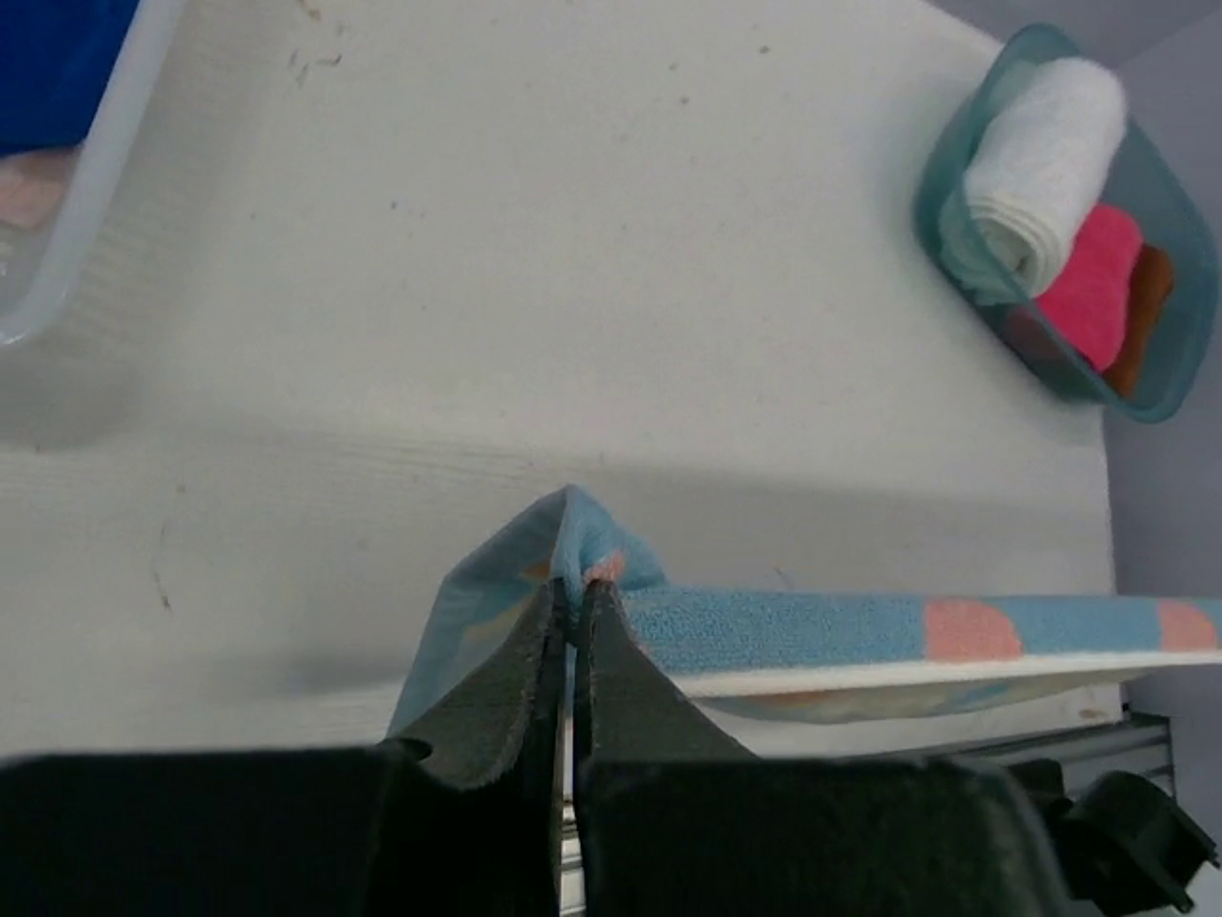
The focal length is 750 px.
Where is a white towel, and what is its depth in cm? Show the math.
Pixel: (1037, 172)
Opposite edges: (974, 296), (1093, 61)
Size in the image = sqrt((1093 - 974)^2 + (296 - 61)^2) = 263 px
Real size: about 22.9 cm
Distance from the camera = focal length * real size / size in the image = 750 * 22.9 / 263 = 65.3 cm
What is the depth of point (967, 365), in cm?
68.3
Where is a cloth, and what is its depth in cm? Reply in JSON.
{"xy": [1152, 281], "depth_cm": 71.0}
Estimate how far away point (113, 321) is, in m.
0.367
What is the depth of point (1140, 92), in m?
0.833
